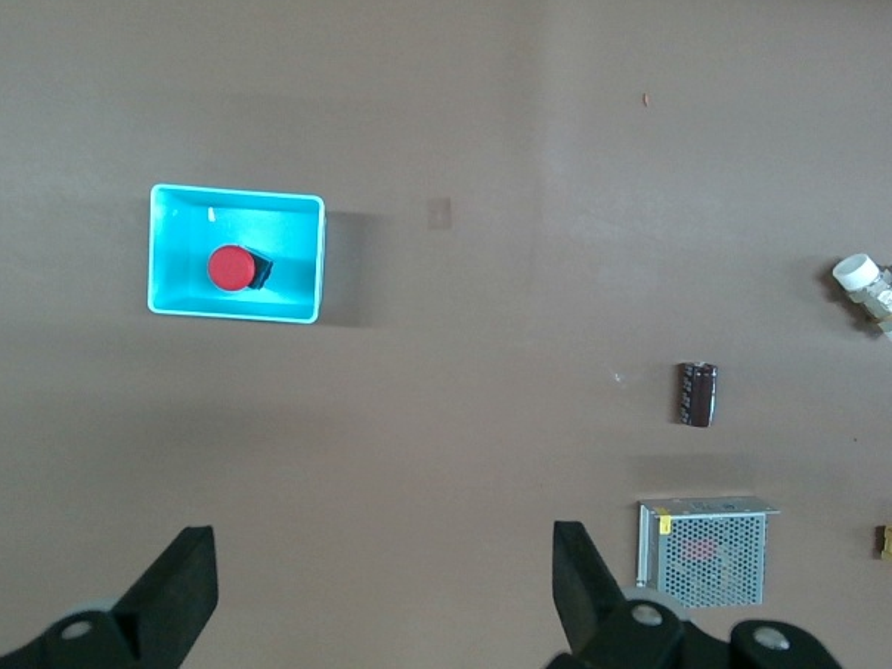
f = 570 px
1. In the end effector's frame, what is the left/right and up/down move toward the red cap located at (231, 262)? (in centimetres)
The sideways and vertical offset from the gripper's axis to the red cap located at (231, 262) is 15.1 centimetres left and 8.4 centimetres up.
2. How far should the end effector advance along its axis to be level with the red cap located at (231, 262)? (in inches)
Something like 12.6 inches.
